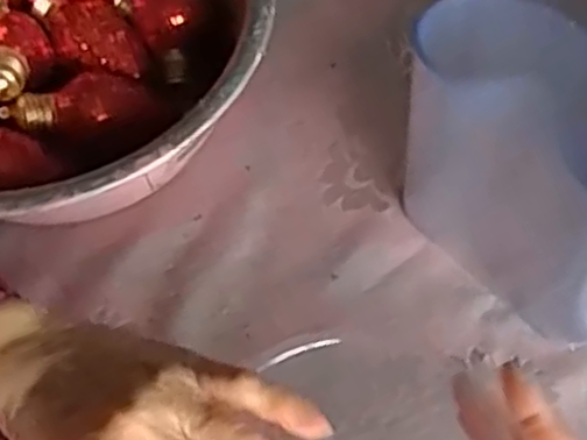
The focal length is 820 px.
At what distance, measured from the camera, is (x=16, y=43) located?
538 millimetres

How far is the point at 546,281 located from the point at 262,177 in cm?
19.6

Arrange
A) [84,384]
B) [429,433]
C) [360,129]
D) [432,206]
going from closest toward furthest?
[84,384]
[429,433]
[432,206]
[360,129]

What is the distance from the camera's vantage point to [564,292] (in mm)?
447

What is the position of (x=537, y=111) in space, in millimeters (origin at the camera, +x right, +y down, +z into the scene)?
(116, -52, 379)

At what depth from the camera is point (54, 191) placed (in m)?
0.43

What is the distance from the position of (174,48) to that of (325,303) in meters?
0.20

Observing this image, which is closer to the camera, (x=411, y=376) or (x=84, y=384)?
(x=84, y=384)

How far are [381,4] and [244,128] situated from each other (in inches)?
5.92

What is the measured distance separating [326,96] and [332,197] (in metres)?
0.09

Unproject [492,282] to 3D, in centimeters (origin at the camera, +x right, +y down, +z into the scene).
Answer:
(12.3, 3.8, 49.1)

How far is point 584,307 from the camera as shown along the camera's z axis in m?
0.44

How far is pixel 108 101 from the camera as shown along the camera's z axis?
0.53 metres

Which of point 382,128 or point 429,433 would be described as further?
point 382,128

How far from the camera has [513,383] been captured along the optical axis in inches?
11.95

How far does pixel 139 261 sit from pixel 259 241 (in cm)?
7.4

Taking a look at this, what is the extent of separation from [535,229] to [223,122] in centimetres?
22.8

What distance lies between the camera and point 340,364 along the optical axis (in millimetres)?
473

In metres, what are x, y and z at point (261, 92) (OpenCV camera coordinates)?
(-0.020, -0.087, 0.575)

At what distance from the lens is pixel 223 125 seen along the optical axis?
1.834 ft

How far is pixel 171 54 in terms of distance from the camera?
556 mm

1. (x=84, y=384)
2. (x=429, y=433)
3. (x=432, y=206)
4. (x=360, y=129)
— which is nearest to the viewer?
(x=84, y=384)
